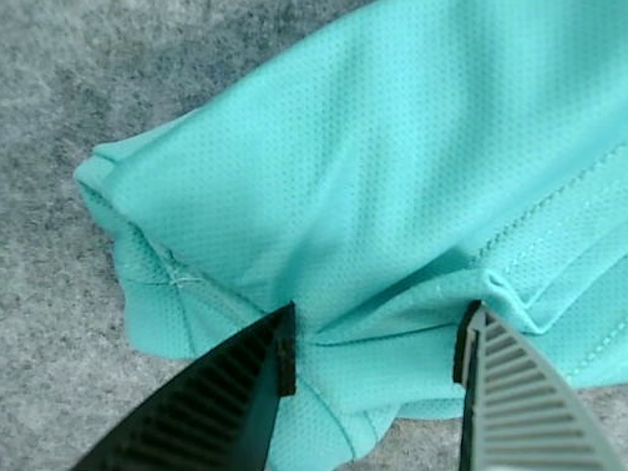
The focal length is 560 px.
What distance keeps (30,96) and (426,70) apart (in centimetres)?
9.2

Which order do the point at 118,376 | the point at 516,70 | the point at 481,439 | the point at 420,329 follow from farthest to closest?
the point at 118,376, the point at 420,329, the point at 516,70, the point at 481,439

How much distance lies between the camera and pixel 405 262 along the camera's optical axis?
123 mm

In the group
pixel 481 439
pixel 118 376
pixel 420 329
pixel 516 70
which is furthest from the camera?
pixel 118 376

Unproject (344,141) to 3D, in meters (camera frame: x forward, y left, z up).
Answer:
(0.119, -0.006, 0.020)

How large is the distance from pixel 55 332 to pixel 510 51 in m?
0.137

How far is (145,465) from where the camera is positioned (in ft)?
0.265

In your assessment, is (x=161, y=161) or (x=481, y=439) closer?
(x=481, y=439)

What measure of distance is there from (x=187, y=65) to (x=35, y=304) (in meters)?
0.080

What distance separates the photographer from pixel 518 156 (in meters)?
0.116

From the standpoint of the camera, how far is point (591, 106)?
0.367 ft

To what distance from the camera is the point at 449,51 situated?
0.116m

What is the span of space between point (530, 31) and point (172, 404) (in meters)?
0.098

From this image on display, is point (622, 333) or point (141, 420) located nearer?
point (141, 420)

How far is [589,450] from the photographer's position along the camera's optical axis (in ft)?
0.263

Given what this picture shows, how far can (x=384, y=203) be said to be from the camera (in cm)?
12.1

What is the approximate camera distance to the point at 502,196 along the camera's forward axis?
0.390 feet

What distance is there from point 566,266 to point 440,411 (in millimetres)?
48

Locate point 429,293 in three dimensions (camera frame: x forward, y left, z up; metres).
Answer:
(0.124, -0.025, -0.013)

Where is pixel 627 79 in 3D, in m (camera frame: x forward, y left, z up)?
(0.111, -0.062, 0.031)

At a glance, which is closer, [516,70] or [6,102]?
[516,70]

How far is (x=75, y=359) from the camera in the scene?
163 millimetres

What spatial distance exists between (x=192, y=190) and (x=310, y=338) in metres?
0.045
